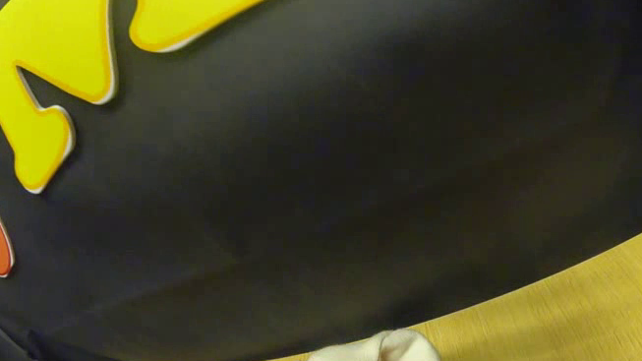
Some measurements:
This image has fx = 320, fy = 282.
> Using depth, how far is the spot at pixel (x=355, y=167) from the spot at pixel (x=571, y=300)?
0.270 m.
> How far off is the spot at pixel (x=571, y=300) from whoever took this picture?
0.226 m.
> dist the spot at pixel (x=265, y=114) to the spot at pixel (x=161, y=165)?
0.091 m.
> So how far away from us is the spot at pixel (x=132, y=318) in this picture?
0.327 m.
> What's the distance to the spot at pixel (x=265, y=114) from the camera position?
0.201 m.
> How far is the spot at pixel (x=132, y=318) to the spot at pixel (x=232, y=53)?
0.375 m.
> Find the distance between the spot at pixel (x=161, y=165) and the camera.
0.218 m.
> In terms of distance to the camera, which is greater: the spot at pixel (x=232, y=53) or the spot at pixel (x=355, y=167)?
The spot at pixel (x=355, y=167).
